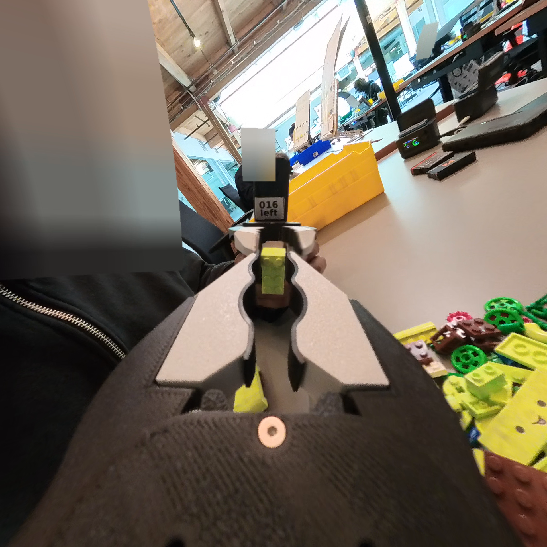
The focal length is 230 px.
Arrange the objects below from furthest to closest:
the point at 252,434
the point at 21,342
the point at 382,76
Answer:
the point at 382,76 > the point at 21,342 > the point at 252,434

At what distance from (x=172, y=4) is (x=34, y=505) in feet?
16.73

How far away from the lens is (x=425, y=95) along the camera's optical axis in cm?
454.8

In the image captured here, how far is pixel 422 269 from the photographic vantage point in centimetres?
23.8

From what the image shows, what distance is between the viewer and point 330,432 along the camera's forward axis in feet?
0.16

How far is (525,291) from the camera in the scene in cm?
16.3

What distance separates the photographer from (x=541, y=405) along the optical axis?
0.344 feet

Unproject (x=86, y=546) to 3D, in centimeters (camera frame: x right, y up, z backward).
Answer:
(-3.0, -4.3, -3.6)

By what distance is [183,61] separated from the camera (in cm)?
428.5

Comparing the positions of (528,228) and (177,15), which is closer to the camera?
(528,228)

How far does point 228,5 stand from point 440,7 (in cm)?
399.1

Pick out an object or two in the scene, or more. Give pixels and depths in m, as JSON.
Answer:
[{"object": "yellow plastic bin", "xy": [334, 183], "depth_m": 0.451}, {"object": "lime-green two-by-four studded plastic brick", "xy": [273, 273], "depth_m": 0.141}]

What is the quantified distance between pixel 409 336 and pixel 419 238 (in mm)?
157

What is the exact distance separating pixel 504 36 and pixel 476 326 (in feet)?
11.62

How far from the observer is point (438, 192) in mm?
344

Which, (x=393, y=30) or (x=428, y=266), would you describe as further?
(x=393, y=30)

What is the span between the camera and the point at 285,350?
0.851ft

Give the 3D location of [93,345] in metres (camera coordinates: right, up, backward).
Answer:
(-0.147, -0.059, -0.188)
